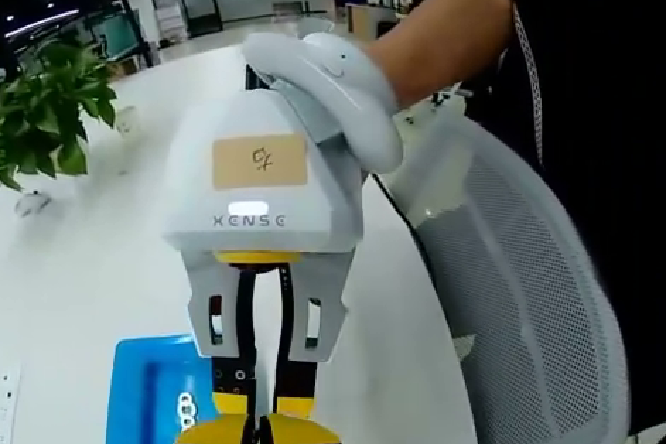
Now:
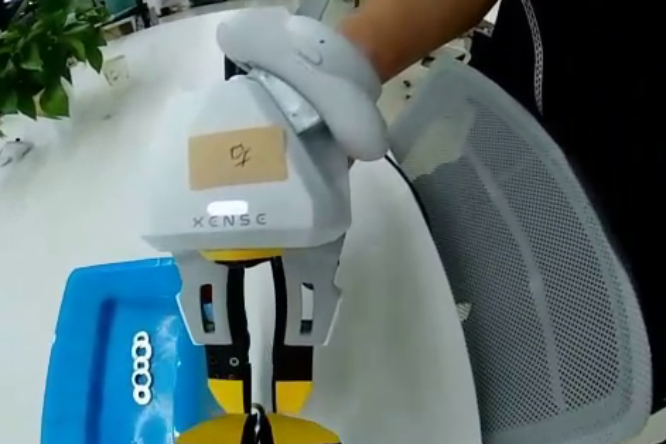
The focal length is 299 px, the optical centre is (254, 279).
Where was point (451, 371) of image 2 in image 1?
[452, 406]
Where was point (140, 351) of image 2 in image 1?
[186, 409]
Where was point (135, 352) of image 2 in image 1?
[181, 411]
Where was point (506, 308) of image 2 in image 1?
[501, 346]
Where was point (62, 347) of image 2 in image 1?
[116, 408]
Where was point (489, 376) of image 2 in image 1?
[487, 406]
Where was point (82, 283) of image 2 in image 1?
[128, 350]
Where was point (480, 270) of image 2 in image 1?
[477, 312]
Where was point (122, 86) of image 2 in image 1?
[134, 139]
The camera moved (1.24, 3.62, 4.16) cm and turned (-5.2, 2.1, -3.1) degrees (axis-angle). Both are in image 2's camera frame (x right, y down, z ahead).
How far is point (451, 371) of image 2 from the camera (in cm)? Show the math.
In image 1: (452, 406)
Lens distortion: too large to triangulate
Estimated depth ≈ 20.6 cm
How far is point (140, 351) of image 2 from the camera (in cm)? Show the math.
In image 1: (186, 409)
Lens distortion: too large to triangulate
Estimated depth ≈ 24.3 cm
